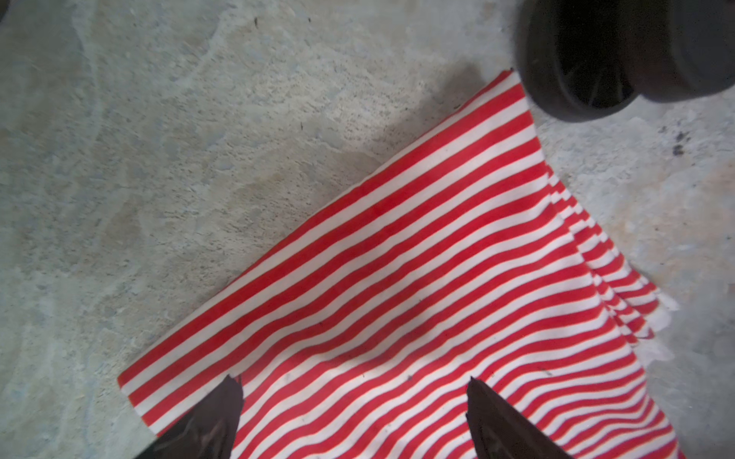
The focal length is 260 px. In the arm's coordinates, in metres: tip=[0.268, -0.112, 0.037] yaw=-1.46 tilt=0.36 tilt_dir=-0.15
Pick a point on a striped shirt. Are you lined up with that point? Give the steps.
Striped shirt: pixel (397, 277)
Where the gripper would land: (347, 351)
Gap right in the picture ≈ 0.024 m
Gap up in the picture ≈ 0.033 m
Picture right, in the arm's axes = (cos(yaw), sin(yaw)) = (cos(-1.46), sin(-1.46)) = (0.111, -0.994)
Picture up, in the arm's axes = (-sin(yaw), cos(yaw)) = (0.994, 0.111)
Move = gap right × picture right + gap up × picture up = 0.024 × (0.111, -0.994) + 0.033 × (0.994, 0.111) = (0.035, -0.020) m
Target = tip + move = (0.268, -0.112) + (0.035, -0.020) = (0.303, -0.132) m
Length of the move = √(0.035² + (-0.020)²) = 0.040 m
Lined up (within 0.02 m)? 0.040 ≥ 0.02, so no
